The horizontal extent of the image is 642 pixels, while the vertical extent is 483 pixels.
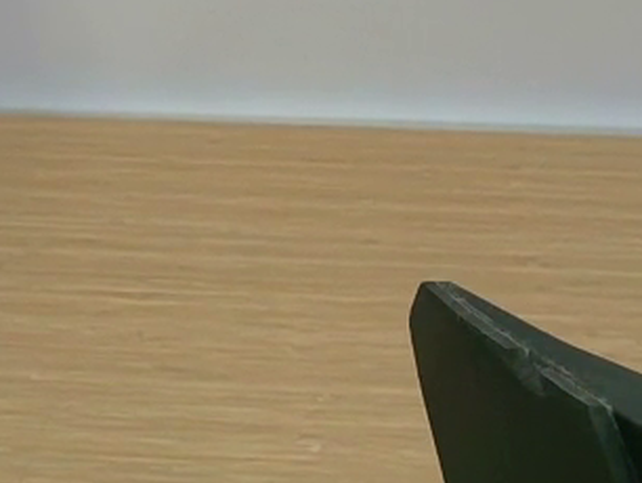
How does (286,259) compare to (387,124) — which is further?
(387,124)

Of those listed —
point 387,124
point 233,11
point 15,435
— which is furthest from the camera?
point 387,124

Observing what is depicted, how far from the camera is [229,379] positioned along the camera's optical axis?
465 mm

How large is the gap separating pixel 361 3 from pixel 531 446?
1.898 feet

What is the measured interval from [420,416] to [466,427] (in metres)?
0.335

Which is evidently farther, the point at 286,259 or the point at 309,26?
the point at 309,26

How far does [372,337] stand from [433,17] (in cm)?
28.8

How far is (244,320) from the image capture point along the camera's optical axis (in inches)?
19.74

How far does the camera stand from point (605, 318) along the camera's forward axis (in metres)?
0.534

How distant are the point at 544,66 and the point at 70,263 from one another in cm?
41.5

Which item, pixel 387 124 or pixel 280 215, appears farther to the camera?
pixel 387 124

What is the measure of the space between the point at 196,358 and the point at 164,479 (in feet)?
0.274

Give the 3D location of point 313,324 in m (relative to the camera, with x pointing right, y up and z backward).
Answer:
(-0.006, -0.050, -0.505)

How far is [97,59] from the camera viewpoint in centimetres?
66.0

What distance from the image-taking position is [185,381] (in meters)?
0.460

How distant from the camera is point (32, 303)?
493 millimetres

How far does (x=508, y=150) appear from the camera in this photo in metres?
0.679

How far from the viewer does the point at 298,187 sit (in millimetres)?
613

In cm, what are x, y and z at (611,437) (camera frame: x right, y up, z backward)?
(3.0, -2.0, -9.2)

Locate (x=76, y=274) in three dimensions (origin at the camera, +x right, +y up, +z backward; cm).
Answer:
(-15.7, -2.1, -51.7)

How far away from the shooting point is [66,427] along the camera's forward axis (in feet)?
1.396

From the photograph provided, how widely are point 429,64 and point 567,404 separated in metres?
0.612

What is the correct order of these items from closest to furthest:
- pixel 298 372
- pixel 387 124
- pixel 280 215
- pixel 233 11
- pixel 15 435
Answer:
pixel 15 435
pixel 298 372
pixel 280 215
pixel 233 11
pixel 387 124
